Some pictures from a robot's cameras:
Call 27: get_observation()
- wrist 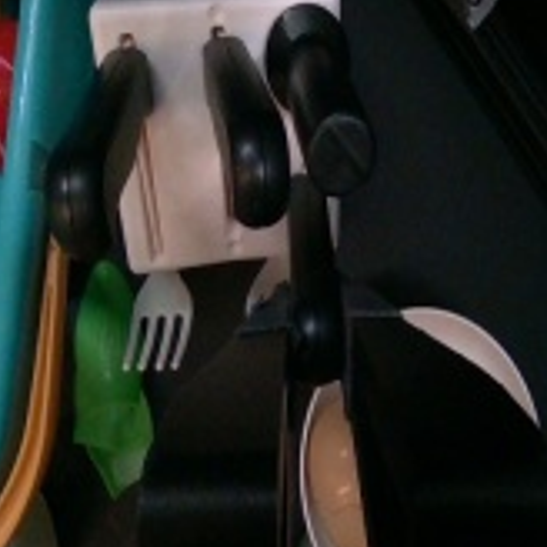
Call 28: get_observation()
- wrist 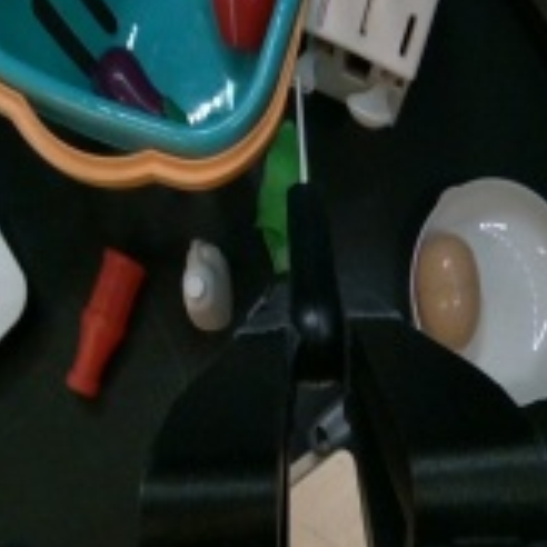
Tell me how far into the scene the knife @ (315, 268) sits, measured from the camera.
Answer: Looks like 12.8 centimeters.
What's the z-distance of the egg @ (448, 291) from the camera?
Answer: It's about 34.3 centimeters away.
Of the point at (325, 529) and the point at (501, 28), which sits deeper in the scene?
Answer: The point at (501, 28) is further.
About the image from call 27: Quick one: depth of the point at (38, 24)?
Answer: Somewhere near 15.8 centimeters.
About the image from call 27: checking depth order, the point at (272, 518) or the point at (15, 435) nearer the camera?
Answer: Going with the point at (272, 518).
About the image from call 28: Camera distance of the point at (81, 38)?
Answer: Roughly 36.0 centimeters from the viewpoint.
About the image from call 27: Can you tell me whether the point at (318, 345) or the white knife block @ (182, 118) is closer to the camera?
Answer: The closer one is the point at (318, 345).
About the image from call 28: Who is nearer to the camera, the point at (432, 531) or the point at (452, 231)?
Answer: Should be the point at (432, 531).
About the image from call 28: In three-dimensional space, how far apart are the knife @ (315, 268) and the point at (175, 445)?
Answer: It comes to 5.8 centimeters.
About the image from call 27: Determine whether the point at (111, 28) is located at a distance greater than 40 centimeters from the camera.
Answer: no
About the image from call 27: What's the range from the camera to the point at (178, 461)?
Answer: That's 7.8 centimeters.
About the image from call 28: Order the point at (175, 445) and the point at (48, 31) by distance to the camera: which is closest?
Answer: The point at (175, 445) is closer to the camera.
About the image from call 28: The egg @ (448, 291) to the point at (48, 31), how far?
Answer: About 28.6 centimeters apart.
